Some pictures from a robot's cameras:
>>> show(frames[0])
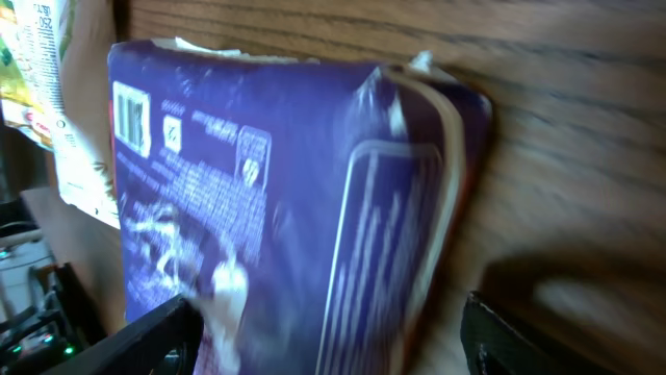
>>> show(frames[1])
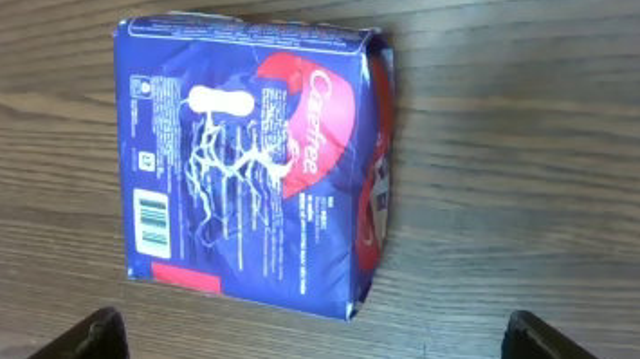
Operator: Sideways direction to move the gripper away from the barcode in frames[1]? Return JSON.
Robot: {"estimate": "right"}
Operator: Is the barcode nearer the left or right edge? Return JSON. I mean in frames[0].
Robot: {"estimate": "left"}
